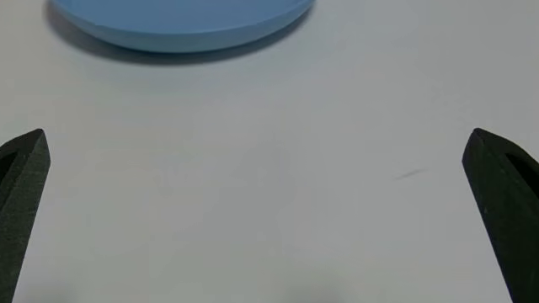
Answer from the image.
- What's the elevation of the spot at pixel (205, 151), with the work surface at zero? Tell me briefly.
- Relative to the work surface, the height of the spot at pixel (205, 151) is 0 millimeters.
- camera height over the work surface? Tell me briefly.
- The lens's height over the work surface is 187 millimeters.
